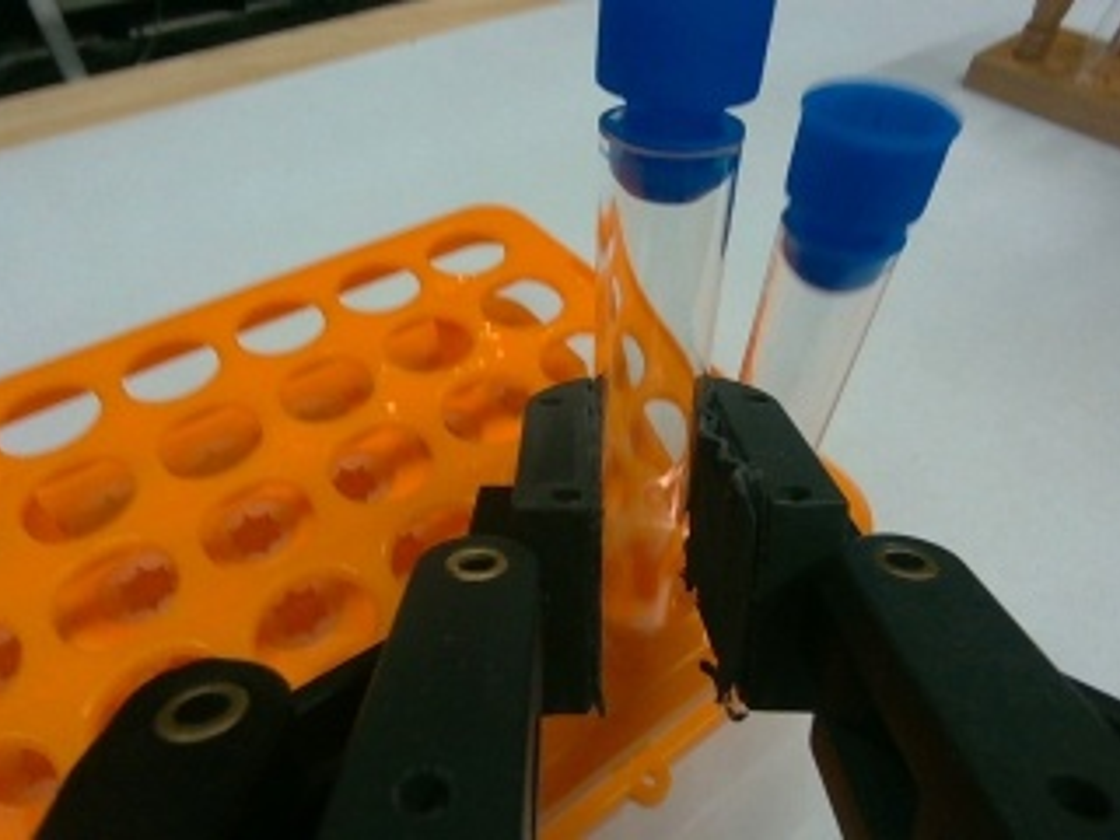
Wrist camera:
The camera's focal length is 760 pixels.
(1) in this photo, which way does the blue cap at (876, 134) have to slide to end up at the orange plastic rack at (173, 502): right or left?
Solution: left
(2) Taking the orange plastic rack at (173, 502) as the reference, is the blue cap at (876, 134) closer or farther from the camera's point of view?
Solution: closer
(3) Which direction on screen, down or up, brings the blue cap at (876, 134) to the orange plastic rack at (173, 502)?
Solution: down
